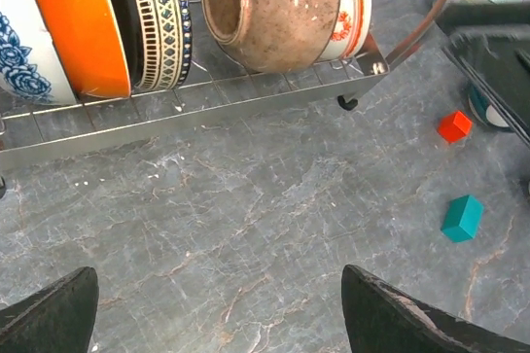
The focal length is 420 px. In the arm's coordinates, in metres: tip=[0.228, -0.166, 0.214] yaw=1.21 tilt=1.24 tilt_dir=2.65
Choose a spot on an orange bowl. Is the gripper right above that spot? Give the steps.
Orange bowl: at (75, 7)
Going straight down, the gripper lands at: (126, 324)
Offset right in the picture ≈ -0.063 m
Offset up in the picture ≈ 0.160 m
Picture right, in the arm's axes = (cos(yaw), sin(yaw)) = (cos(1.21), sin(1.21)) = (0.353, 0.936)
Picture up, in the arm's axes = (-sin(yaw), cos(yaw)) = (-0.936, 0.353)
Move = offset right · picture right + offset up · picture up = -0.063 · (0.353, 0.936) + 0.160 · (-0.936, 0.353) = (-0.172, -0.002) m
New position = tip + move = (0.228, -0.166) + (-0.172, -0.002) = (0.056, -0.168) m
Distance to move = √((-0.172)² + (-0.002)²) = 0.172 m
Lined up (within 0.02 m)? 0.172 ≥ 0.02, so no
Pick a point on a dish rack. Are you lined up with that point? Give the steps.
Dish rack: at (9, 133)
Going straight down, the gripper lands at: (126, 324)
Offset right in the picture ≈ -0.105 m
Offset up in the picture ≈ 0.145 m
Picture right, in the arm's axes = (cos(yaw), sin(yaw)) = (cos(1.21), sin(1.21)) = (0.353, 0.936)
Picture up, in the arm's axes = (-sin(yaw), cos(yaw)) = (-0.936, 0.353)
Move = offset right · picture right + offset up · picture up = -0.105 · (0.353, 0.936) + 0.145 · (-0.936, 0.353) = (-0.173, -0.047) m
New position = tip + move = (0.228, -0.166) + (-0.173, -0.047) = (0.055, -0.213) m
Distance to move = √((-0.173)² + (-0.047)²) = 0.179 m
Lined up (within 0.02 m)? 0.179 ≥ 0.02, so no
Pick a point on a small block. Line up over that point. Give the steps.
Small block: at (461, 223)
Going straight down, the gripper lands at: (126, 324)
Offset right in the picture ≈ 0.357 m
Offset up in the picture ≈ 0.117 m
Picture right, in the arm's axes = (cos(yaw), sin(yaw)) = (cos(1.21), sin(1.21)) = (0.353, 0.936)
Picture up, in the arm's axes = (-sin(yaw), cos(yaw)) = (-0.936, 0.353)
Move = offset right · picture right + offset up · picture up = 0.357 · (0.353, 0.936) + 0.117 · (-0.936, 0.353) = (0.017, 0.375) m
New position = tip + move = (0.228, -0.166) + (0.017, 0.375) = (0.245, 0.209) m
Distance to move = √(0.017² + 0.375²) = 0.375 m
Lined up to begin with (within 0.02 m)? 0.375 ≥ 0.02, so no
